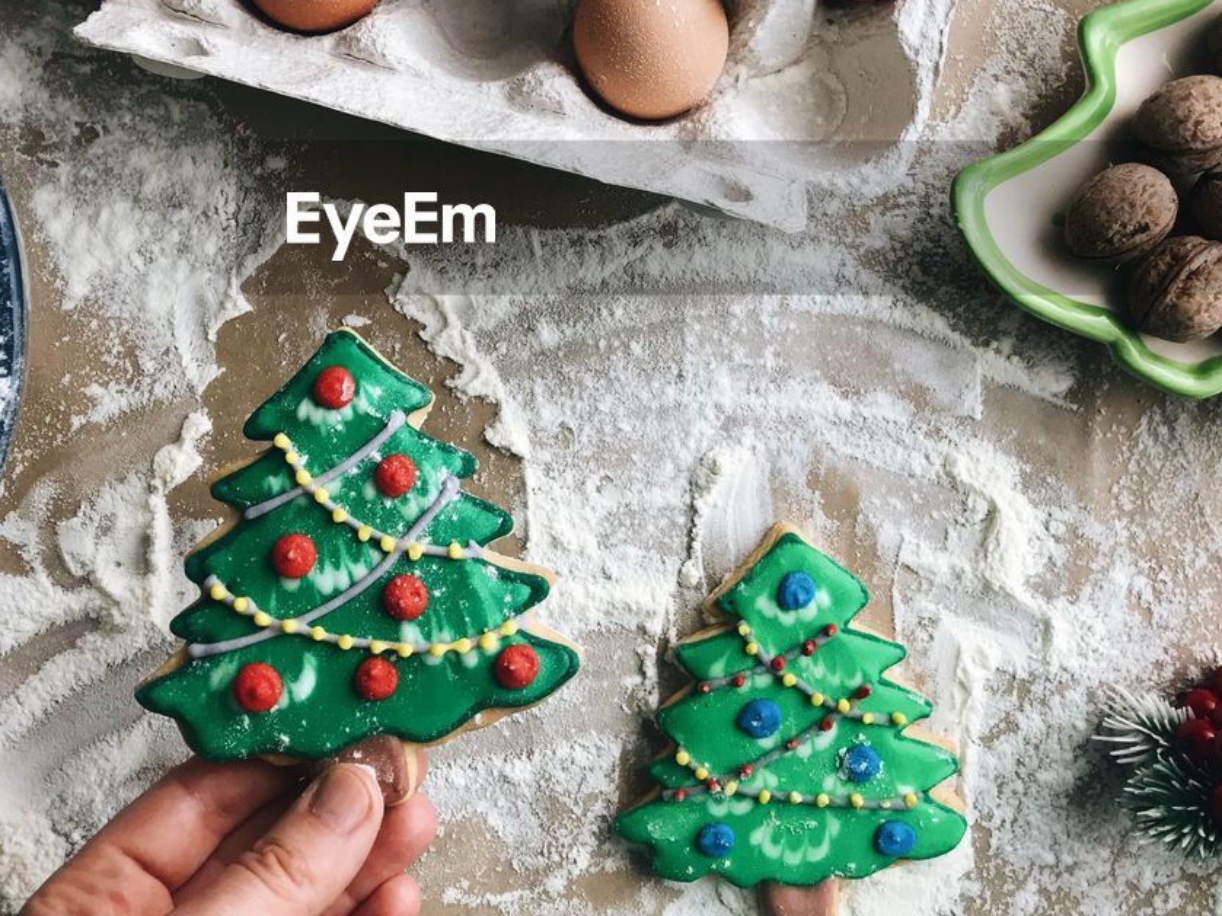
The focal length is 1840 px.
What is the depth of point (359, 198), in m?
0.567
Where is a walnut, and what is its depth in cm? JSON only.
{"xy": [1192, 124], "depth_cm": 53.2}
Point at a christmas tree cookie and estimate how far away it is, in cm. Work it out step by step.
Pixel: (354, 583)
Endpoints: (316, 757), (395, 370)
Apparent span = √((395 − 316)² + (757 − 370)²) = 395 px
Actual span ≈ 10.8 cm
Distance = focal length × actual span ÷ apparent span = 1840 × 10.8 ÷ 395 = 50.3 cm
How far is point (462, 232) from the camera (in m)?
0.568
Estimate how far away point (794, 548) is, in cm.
54.4
